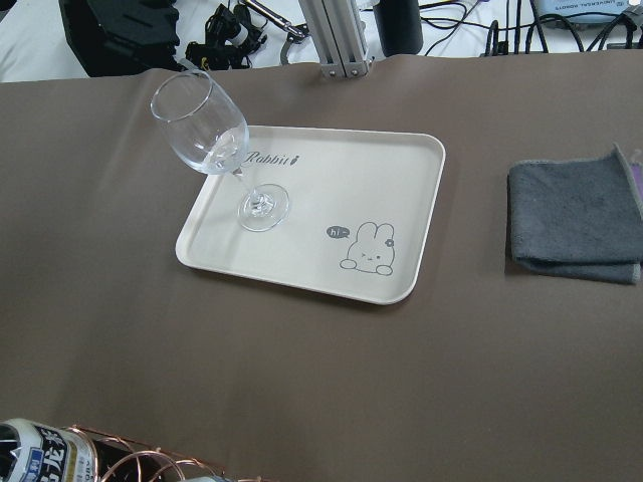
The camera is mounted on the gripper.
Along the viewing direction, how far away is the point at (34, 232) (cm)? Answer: Roughly 69.7 cm.
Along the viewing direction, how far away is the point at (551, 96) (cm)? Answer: Roughly 54.7 cm.
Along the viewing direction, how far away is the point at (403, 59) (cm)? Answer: Roughly 64.1 cm.
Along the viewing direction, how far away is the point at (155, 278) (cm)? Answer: Roughly 58.9 cm.
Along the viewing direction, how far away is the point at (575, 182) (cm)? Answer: Roughly 48.0 cm.
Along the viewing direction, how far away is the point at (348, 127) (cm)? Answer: Roughly 61.3 cm.
